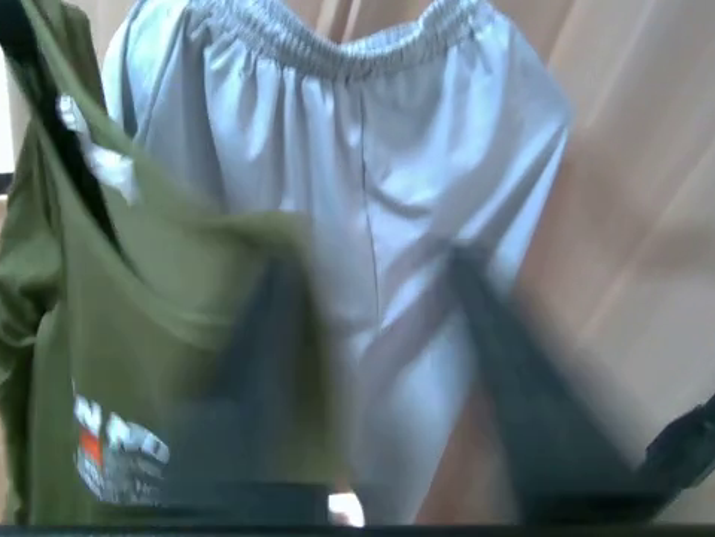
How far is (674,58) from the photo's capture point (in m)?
0.42

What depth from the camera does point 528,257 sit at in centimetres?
56.0

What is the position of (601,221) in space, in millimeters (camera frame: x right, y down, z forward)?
(246, -47, 500)

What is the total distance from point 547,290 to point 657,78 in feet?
0.77

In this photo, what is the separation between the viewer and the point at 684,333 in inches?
19.49

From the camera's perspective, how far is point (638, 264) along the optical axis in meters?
0.49

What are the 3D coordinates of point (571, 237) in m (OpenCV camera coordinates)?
(0.225, -0.032, 0.522)

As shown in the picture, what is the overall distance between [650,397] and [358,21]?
548mm

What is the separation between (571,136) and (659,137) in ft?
0.25

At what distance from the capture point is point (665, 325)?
50.2 centimetres

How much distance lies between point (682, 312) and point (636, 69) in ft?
0.78

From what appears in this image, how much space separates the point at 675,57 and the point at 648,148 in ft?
0.25

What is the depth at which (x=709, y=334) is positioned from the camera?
0.48 meters

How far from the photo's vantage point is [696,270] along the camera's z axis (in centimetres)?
46.7

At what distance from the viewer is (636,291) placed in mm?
505

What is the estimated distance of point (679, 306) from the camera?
1.597 ft

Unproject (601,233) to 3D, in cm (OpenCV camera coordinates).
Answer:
(24.8, -3.6, 50.4)

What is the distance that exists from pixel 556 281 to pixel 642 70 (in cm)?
22.2
